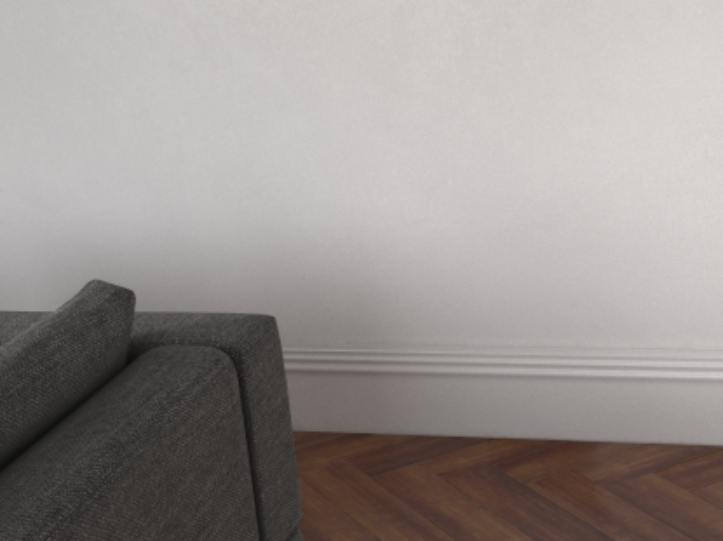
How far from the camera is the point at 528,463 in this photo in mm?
3709

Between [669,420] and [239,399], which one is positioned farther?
[669,420]

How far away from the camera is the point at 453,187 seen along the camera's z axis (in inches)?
147

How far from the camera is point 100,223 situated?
13.4 ft

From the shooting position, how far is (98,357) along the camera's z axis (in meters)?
2.63

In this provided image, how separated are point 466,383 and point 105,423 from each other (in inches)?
61.5

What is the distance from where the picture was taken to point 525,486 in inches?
141

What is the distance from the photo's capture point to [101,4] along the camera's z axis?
387cm

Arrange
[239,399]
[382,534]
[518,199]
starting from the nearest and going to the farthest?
[239,399] < [382,534] < [518,199]

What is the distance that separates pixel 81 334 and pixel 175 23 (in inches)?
56.0

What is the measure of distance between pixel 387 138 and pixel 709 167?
0.77 meters

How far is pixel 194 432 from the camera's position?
8.52 ft

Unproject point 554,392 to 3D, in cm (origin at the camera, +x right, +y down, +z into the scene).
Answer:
(48, 30, 381)

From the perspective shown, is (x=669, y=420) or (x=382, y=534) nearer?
(x=382, y=534)

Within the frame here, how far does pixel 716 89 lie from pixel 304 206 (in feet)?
3.44

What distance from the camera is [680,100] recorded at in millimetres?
3510

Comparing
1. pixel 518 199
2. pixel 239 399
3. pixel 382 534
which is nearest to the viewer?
pixel 239 399

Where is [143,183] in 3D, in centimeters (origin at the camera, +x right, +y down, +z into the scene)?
(-56, -22, 399)

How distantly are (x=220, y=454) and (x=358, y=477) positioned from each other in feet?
3.51

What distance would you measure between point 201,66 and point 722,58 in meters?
1.26

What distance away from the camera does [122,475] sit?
2.36m

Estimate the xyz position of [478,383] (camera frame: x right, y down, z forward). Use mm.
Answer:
(292, 284, 3866)

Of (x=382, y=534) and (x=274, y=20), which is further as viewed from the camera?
(x=274, y=20)
